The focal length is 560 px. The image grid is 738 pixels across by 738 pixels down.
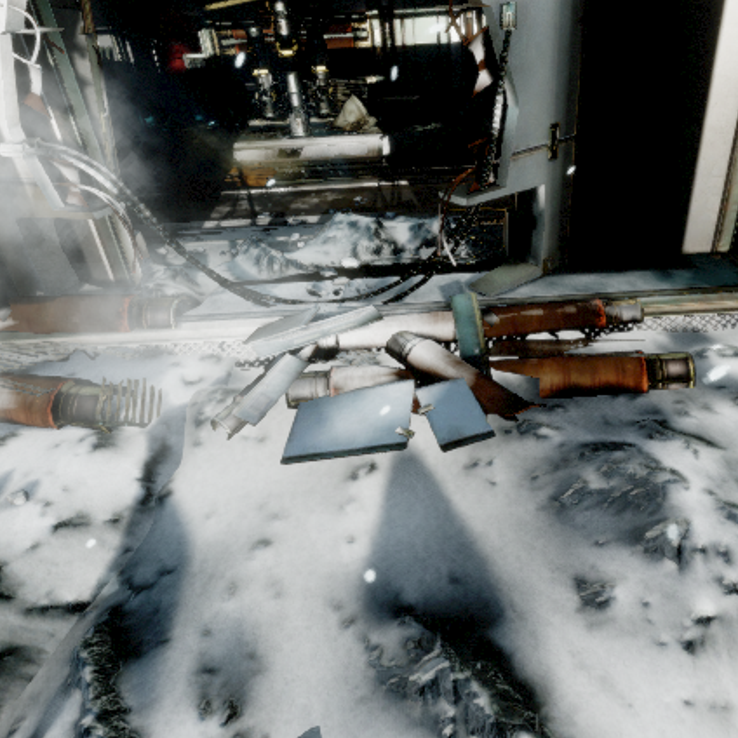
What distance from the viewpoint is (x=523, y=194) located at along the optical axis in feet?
14.3

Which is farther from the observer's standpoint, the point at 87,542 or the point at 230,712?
the point at 87,542

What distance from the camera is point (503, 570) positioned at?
106 inches

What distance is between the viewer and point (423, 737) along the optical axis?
6.78ft

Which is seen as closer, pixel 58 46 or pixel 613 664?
pixel 613 664

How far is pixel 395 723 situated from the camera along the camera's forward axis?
2.16m

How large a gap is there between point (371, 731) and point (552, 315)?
2861mm

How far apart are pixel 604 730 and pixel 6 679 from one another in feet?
8.48

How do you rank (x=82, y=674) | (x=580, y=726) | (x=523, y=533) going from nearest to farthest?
(x=580, y=726) < (x=82, y=674) < (x=523, y=533)

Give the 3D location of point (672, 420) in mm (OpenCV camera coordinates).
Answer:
(1743, 291, 3023)

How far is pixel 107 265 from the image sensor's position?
17.1 feet

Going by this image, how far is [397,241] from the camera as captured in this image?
539cm

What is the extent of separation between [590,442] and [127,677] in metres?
2.41

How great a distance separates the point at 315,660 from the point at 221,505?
1211mm

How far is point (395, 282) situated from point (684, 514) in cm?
273

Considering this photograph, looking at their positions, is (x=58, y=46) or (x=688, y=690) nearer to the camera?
(x=688, y=690)

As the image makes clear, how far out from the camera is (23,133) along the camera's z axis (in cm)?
422

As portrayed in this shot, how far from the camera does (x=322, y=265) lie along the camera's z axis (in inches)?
204

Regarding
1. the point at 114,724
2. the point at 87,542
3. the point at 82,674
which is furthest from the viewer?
the point at 87,542

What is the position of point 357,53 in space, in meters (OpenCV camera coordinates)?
(-0.21, -6.71, 11.40)

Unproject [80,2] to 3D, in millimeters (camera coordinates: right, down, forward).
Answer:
(-2111, -2736, 4226)

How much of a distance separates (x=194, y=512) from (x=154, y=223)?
2.22 meters

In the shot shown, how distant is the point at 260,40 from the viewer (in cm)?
1001
